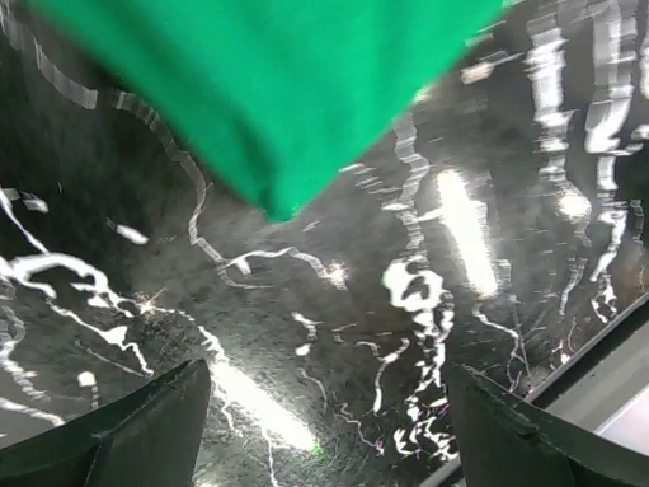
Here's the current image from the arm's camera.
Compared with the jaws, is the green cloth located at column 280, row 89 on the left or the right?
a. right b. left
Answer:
b.
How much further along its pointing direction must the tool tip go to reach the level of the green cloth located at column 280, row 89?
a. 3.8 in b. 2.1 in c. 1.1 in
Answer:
b.
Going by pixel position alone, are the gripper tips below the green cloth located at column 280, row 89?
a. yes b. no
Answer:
a.
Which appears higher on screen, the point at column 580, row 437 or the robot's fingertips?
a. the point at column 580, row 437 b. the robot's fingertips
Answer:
b.
